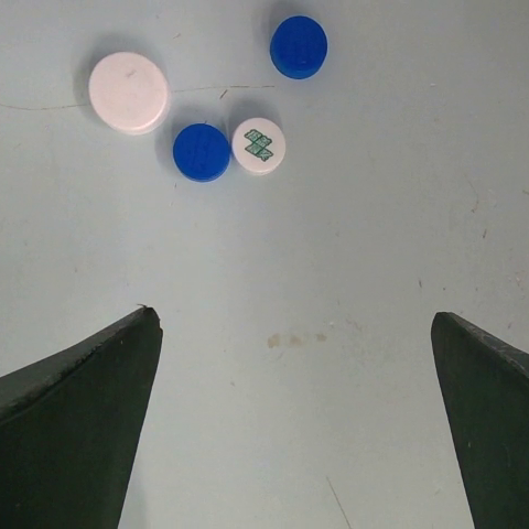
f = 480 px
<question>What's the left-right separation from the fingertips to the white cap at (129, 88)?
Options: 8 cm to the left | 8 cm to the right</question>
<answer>8 cm to the left</answer>
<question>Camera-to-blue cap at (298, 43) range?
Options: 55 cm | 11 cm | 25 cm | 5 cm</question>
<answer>25 cm</answer>
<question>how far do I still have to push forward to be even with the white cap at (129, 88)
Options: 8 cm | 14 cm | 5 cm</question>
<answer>14 cm</answer>
